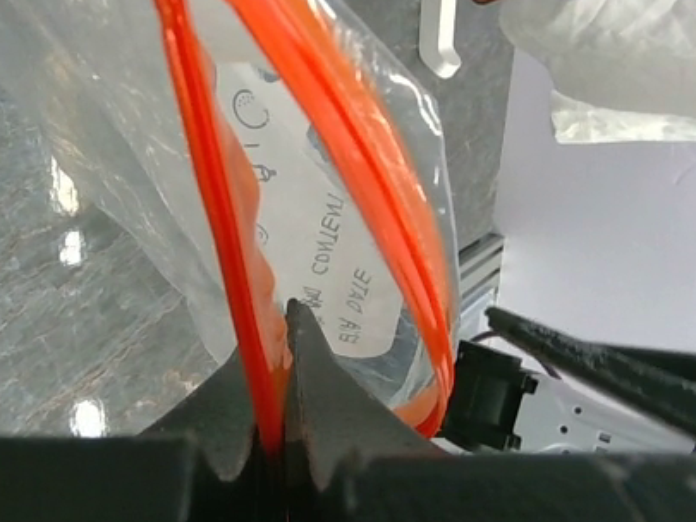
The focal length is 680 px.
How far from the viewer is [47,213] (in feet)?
0.994

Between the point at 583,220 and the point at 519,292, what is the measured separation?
0.129 m

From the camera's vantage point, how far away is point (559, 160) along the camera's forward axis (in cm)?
82.7

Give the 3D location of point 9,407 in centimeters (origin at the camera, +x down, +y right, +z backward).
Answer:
(7.1, -16.2, -31.2)

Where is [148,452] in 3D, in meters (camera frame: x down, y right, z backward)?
(0.010, -0.010, -0.035)

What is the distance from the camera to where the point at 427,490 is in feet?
0.111

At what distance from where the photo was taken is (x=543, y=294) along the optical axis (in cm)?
89.4

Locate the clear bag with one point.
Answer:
(40, 78)

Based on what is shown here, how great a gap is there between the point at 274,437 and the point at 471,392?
506 millimetres

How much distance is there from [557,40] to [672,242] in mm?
534

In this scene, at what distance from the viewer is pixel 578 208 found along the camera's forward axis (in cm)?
83.6

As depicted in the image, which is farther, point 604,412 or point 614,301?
point 614,301

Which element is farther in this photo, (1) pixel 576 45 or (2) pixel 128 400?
(2) pixel 128 400

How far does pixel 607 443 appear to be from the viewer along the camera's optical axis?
521 millimetres

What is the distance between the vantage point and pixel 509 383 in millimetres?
553

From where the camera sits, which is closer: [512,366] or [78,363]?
[78,363]

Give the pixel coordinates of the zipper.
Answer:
(203,163)

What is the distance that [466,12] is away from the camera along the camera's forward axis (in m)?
0.638

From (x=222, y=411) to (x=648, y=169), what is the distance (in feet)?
2.590

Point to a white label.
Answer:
(315, 267)
